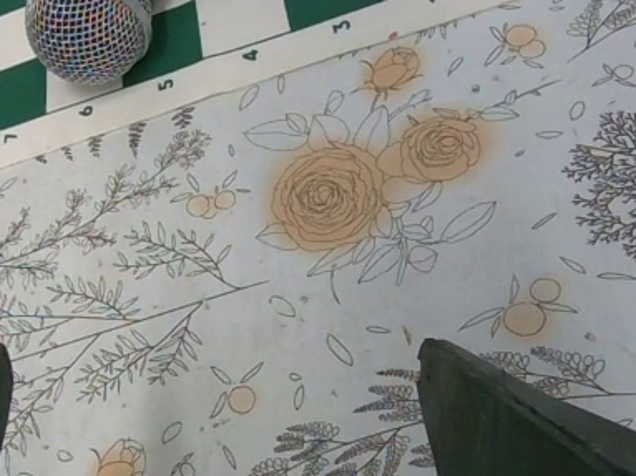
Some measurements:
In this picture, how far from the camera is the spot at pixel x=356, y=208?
About 25.2 cm.

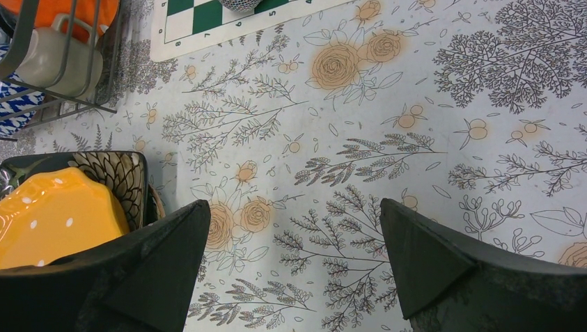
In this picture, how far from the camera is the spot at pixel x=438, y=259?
About 8.8 cm.

